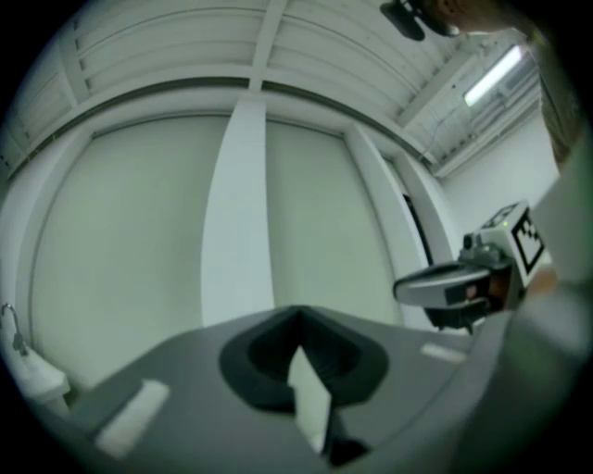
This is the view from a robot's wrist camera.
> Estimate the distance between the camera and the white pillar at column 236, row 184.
467 millimetres
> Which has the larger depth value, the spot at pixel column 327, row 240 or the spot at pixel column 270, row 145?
The spot at pixel column 270, row 145
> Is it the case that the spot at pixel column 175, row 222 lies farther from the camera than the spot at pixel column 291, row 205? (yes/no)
No
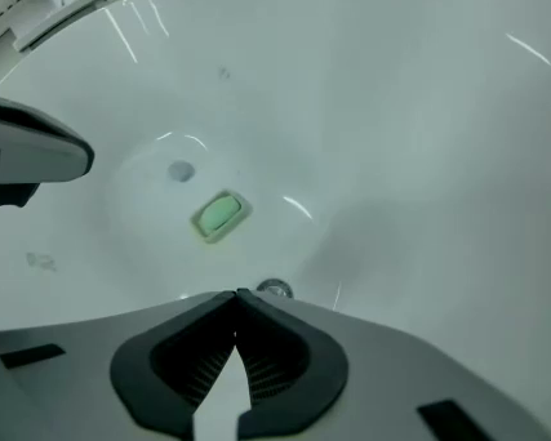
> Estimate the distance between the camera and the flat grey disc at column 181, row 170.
467 millimetres
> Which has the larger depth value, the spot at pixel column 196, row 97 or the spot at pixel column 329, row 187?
The spot at pixel column 196, row 97
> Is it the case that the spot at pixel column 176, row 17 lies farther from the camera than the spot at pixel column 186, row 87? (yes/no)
No
